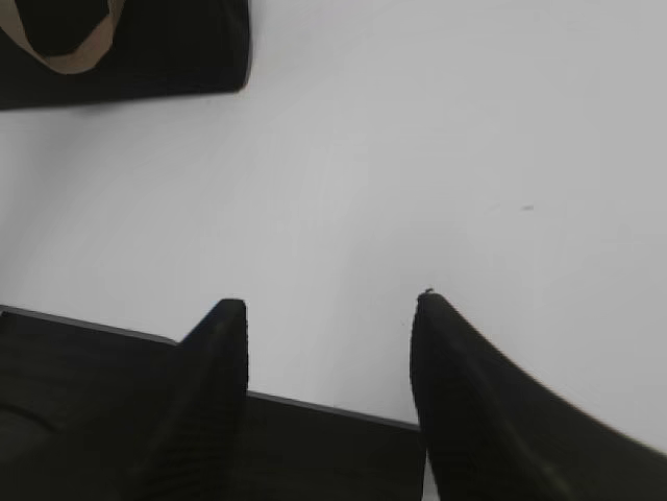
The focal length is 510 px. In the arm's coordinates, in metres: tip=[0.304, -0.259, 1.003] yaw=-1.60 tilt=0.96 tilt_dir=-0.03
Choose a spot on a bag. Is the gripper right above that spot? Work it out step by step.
Bag: at (96, 46)
Where the gripper would land: (327, 463)
Offset right in the image ≈ -0.180 m
Offset up in the image ≈ 0.297 m
Image right, in the arm's axes = (cos(yaw), sin(yaw)) = (cos(-1.60), sin(-1.60)) = (-0.029, -1.000)
Image up, in the arm's axes = (-sin(yaw), cos(yaw)) = (1.000, -0.029)
Move = offset right × image right + offset up × image up = -0.180 × (-0.029, -1.000) + 0.297 × (1.000, -0.029) = (0.302, 0.171) m
New position = tip + move = (0.304, -0.259) + (0.302, 0.171) = (0.606, -0.088) m
Length of the move = √(0.302² + 0.171²) = 0.347 m
Lined up (within 0.02 m)? 0.347 ≥ 0.02, so no
